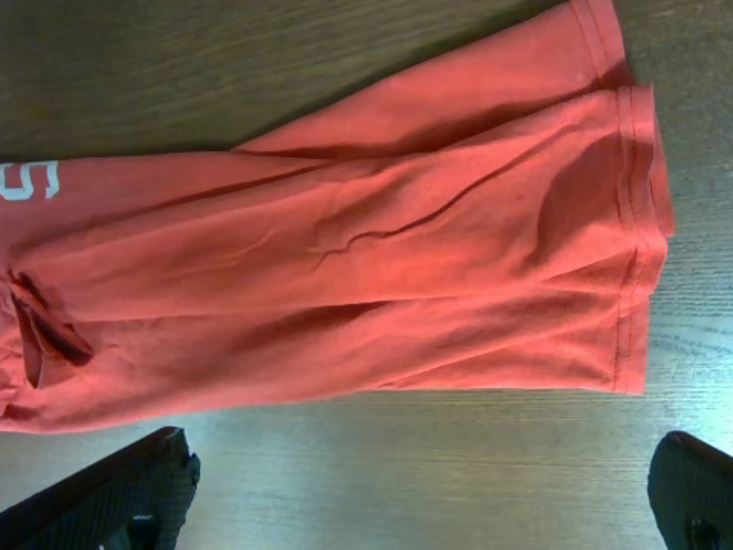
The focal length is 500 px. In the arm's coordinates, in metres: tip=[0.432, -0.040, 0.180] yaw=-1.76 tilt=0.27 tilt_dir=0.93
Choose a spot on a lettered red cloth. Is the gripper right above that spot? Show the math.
Lettered red cloth: at (414, 246)
Going straight down, the gripper lands at: (501, 247)
Offset right in the image: about -0.043 m
Offset up in the image: about -0.002 m
Image right, in the arm's axes = (cos(yaw), sin(yaw)) = (cos(-1.76), sin(-1.76)) = (-0.188, -0.982)
Image up, in the arm's axes = (-sin(yaw), cos(yaw)) = (0.982, -0.188)
Move = offset right * image right + offset up * image up = -0.043 * (-0.188, -0.982) + (-0.002) * (0.982, -0.188) = (0.006, 0.043) m
Goal = tip + move = (0.432, -0.040) + (0.006, 0.043) = (0.438, 0.003) m
Length of the move = sqrt(0.006^2 + 0.043^2) = 0.043 m
Lined up (within 0.02 m)? 0.043 >= 0.02, so no
